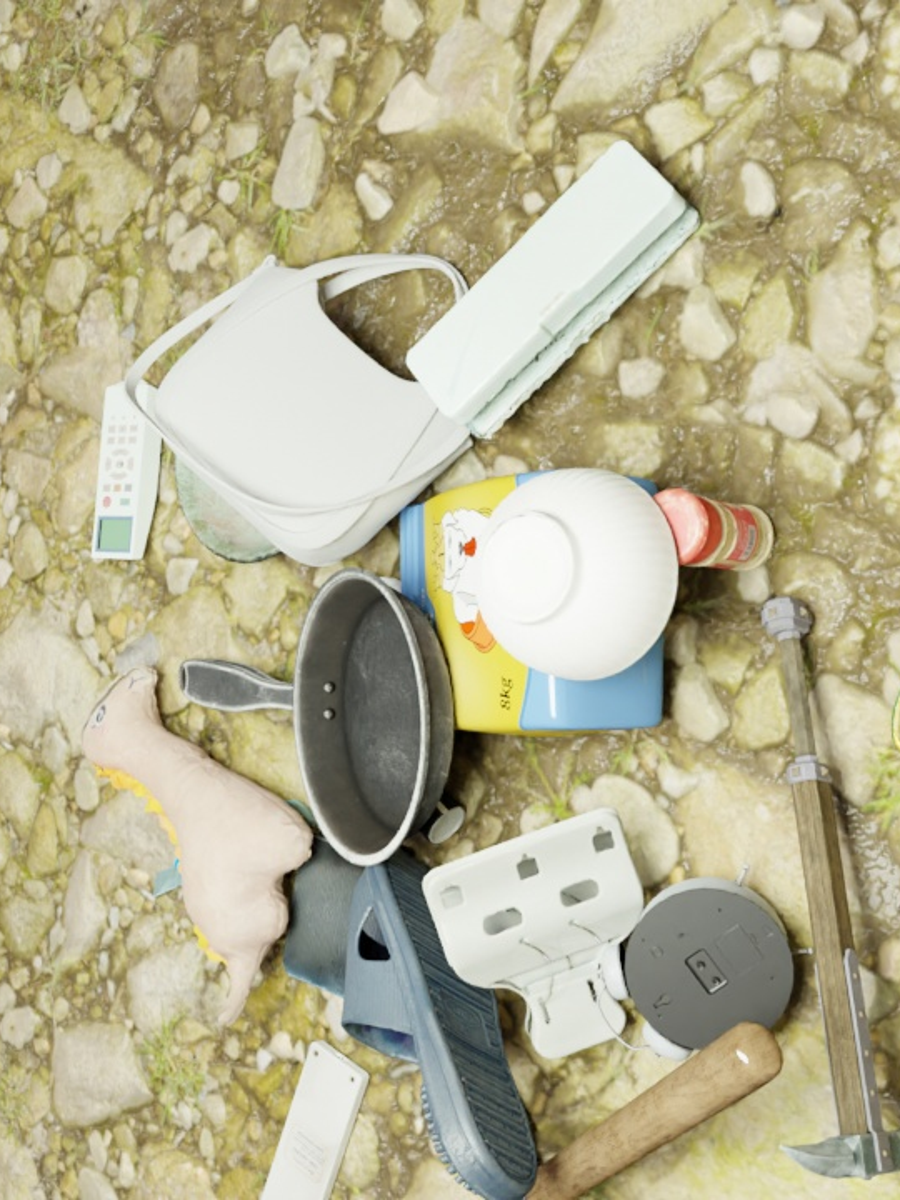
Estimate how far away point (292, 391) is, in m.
0.975
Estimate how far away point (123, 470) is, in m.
1.204
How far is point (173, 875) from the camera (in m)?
1.136
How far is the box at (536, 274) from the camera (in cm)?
95.8
